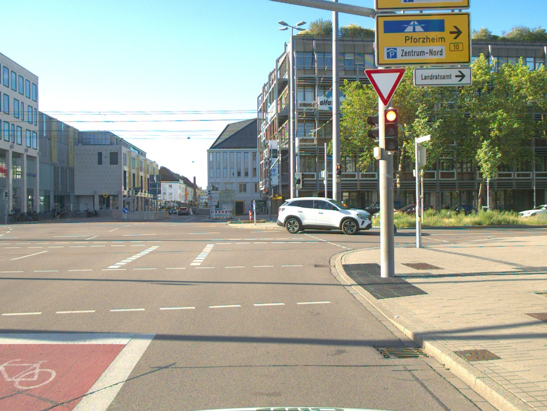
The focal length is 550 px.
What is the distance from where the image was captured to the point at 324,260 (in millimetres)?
14519

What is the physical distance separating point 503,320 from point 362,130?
56898mm

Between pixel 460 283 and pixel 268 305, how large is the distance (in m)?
3.84

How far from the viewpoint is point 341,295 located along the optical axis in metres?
9.14

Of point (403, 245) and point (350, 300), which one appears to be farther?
point (403, 245)

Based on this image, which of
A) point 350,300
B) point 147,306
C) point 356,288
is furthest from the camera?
point 356,288

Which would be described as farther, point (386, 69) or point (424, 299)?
point (386, 69)

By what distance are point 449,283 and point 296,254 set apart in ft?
21.1

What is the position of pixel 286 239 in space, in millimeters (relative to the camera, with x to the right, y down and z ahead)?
(532, 1318, 22574)

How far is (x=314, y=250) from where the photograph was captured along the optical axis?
17.7 metres

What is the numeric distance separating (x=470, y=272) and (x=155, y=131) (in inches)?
999

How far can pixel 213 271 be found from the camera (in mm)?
12182

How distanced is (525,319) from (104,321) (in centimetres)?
531

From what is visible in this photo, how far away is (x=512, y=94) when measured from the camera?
187ft

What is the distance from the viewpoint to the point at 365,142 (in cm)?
5864

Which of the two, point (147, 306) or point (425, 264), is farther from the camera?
point (425, 264)

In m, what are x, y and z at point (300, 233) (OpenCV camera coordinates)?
(1.26, 1.22, 25.72)

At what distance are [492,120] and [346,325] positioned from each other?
176 ft

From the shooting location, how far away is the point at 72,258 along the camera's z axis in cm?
1502

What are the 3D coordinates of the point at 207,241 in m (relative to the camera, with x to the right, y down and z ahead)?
(-2.54, 1.33, 21.19)

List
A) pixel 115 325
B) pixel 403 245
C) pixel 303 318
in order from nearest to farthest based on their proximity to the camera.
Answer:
pixel 115 325 < pixel 303 318 < pixel 403 245

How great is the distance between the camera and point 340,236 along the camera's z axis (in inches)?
934

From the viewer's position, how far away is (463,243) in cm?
1980
